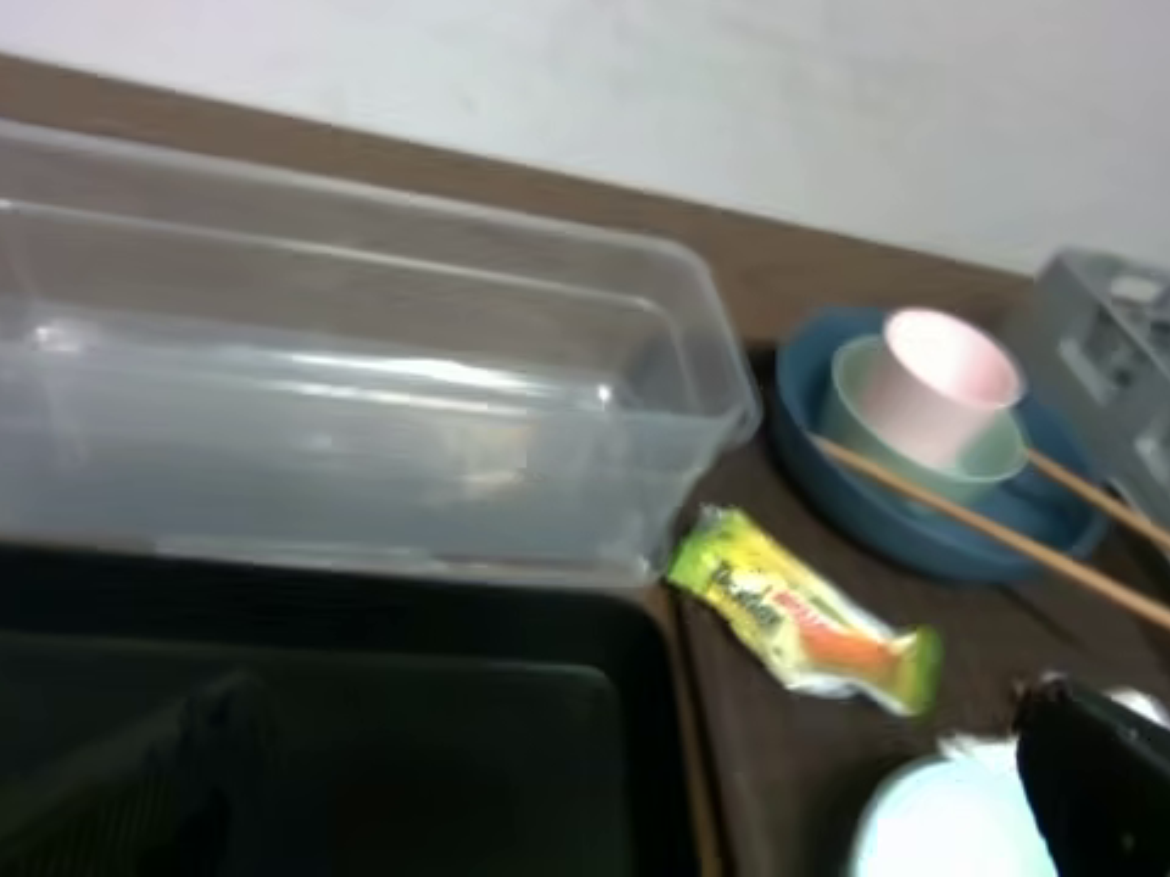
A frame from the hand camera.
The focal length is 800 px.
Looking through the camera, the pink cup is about 43.7 centimetres away.
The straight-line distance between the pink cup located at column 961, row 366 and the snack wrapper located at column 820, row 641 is 17.7 centimetres.
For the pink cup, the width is 6.5 centimetres.
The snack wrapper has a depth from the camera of 37.2 centimetres.
